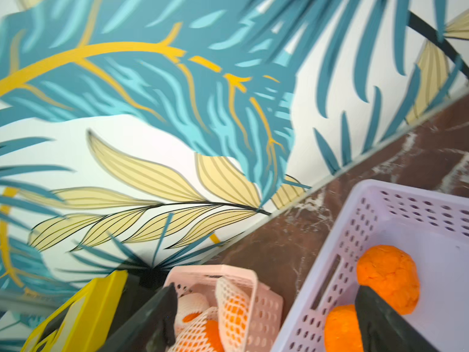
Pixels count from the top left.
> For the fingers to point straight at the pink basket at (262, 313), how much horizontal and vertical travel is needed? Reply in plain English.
Correction is 0cm left and 20cm down.
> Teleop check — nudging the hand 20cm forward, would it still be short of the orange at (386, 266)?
No
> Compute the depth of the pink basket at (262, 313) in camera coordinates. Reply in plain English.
29cm or so.
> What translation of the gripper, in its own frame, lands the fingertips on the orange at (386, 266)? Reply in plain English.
Move the gripper 13cm right, 8cm down and 9cm forward.
